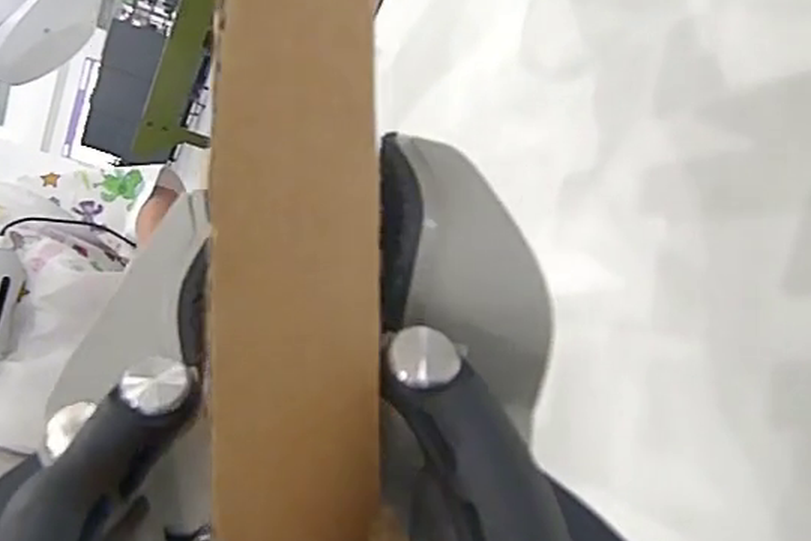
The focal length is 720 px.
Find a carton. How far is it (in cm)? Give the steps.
Location: (293, 117)
Edges: (211, 154), (376, 154)
Span in pixels = 376 − 211 = 165 px
True span ≈ 2.1 cm
Depth = focal length × true span / span in pixels = 720 × 2.1 / 165 = 9.2 cm
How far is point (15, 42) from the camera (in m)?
0.497
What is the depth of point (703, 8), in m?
0.272
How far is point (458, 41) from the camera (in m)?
0.488
